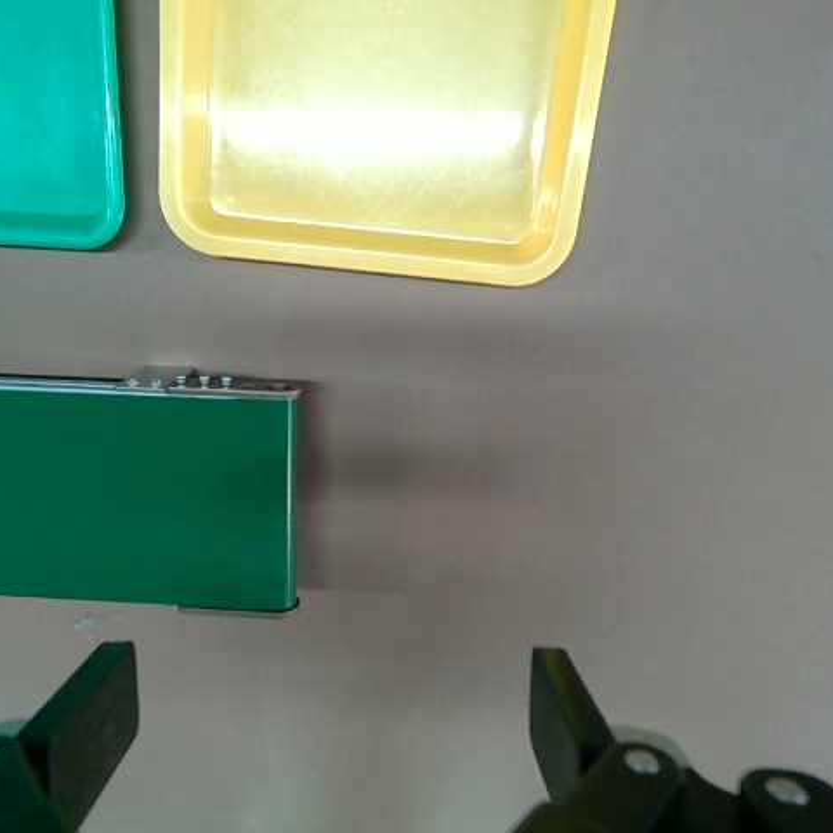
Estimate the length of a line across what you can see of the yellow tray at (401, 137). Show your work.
Physical size ≈ 26.5 cm
Opposite edges: (162, 143), (590, 143)
Apparent size = 590 − 162 = 428 px
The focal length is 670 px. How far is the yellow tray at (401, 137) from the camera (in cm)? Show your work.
Depth = focal length × physical size ÷ apparent size = 670 × 26.5 ÷ 428 = 41.5 cm
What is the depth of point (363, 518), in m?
0.515
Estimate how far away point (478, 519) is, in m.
0.512
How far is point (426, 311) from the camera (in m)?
0.468
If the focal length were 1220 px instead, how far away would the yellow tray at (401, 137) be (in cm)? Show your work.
Depth = focal length × physical size ÷ apparent size = 1220 × 26.5 ÷ 428 = 75.5 cm
